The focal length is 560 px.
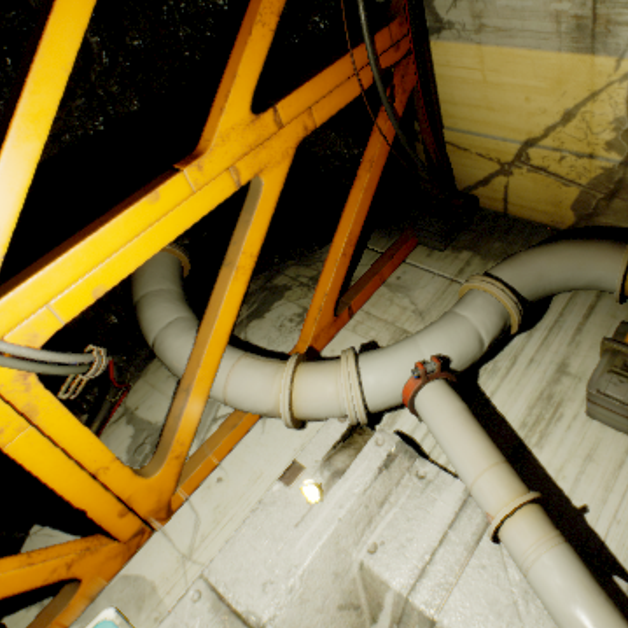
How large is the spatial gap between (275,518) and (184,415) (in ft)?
3.68

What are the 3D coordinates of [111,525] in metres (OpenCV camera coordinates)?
(-1.50, 1.56, 4.81)

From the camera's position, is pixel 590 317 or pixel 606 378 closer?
pixel 606 378

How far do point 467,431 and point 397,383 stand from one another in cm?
71

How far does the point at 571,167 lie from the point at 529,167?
0.48 meters

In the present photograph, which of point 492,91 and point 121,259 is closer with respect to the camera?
point 121,259

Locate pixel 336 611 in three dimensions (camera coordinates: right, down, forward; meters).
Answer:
(0.19, 1.96, 4.13)

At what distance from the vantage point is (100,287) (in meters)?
3.92

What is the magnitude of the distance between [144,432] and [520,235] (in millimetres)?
4470

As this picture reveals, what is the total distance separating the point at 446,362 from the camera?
467 centimetres

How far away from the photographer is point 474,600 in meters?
3.79

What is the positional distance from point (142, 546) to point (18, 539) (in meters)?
1.19

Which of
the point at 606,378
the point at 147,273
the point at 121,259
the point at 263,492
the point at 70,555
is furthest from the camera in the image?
the point at 147,273

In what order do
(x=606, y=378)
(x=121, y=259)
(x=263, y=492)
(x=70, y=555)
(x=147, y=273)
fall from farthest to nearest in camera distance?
(x=147, y=273), (x=263, y=492), (x=70, y=555), (x=606, y=378), (x=121, y=259)

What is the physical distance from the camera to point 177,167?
4048 millimetres

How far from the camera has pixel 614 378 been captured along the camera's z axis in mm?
4290

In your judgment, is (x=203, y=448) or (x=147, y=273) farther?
(x=147, y=273)

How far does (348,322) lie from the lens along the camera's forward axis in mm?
6068

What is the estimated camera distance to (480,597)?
3794 mm

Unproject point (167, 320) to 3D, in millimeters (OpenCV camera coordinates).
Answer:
(-1307, 19, 5407)

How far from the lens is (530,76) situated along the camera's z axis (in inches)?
189

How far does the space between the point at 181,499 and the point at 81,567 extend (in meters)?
0.83

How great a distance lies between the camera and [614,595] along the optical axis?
3533 mm
